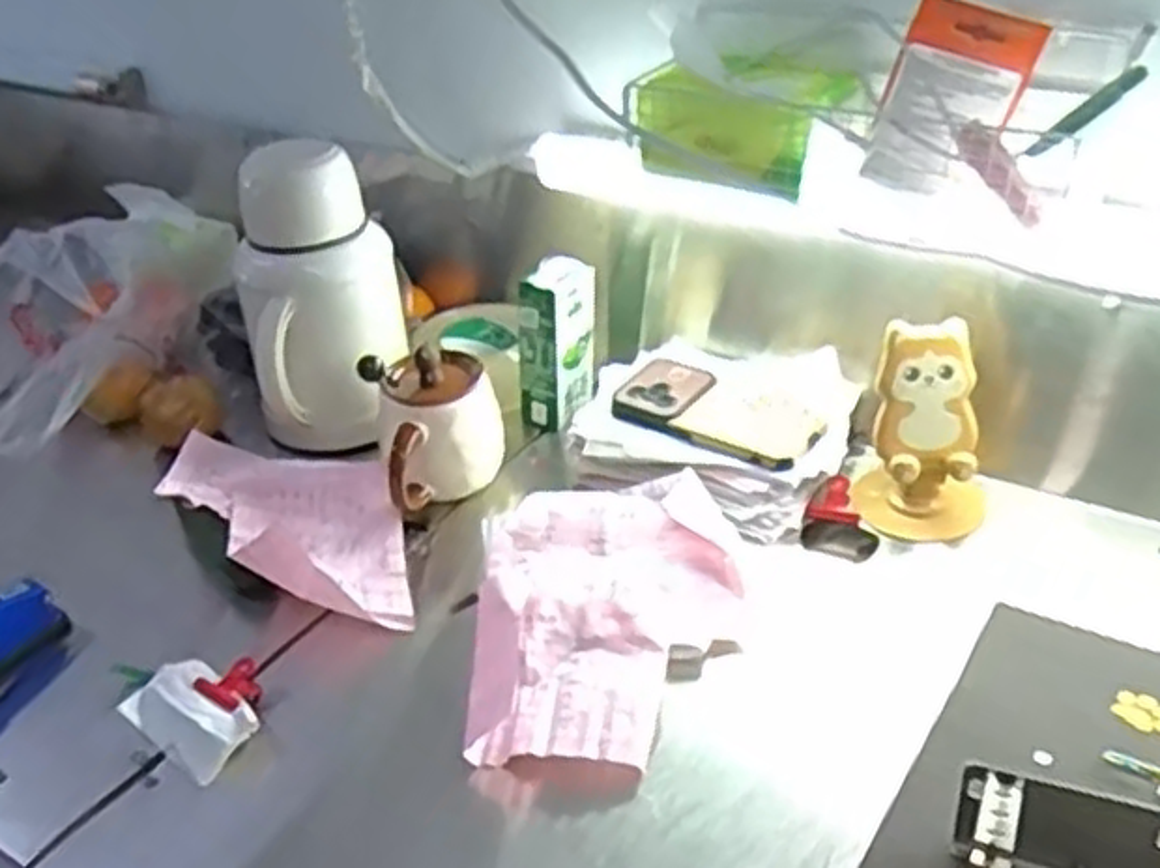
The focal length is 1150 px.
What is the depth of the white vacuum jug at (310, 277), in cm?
90.6
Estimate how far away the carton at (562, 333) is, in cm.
95.6
